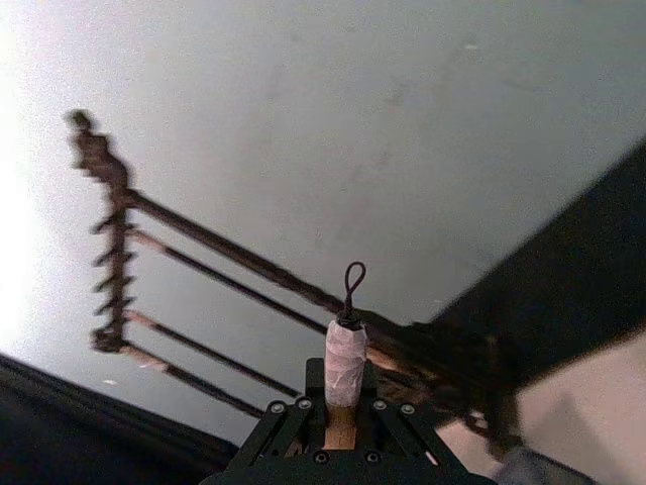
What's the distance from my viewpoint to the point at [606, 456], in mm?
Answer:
Roughly 222 millimetres.
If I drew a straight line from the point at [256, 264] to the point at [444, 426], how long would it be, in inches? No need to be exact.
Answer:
About 10 inches apart.
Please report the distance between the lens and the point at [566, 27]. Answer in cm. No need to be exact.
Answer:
28 centimetres.
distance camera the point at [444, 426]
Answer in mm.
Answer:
It's about 375 millimetres away.
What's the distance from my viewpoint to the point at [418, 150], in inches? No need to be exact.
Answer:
The camera is 15 inches from the point at [418, 150].
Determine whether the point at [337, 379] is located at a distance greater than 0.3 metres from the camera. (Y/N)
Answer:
N
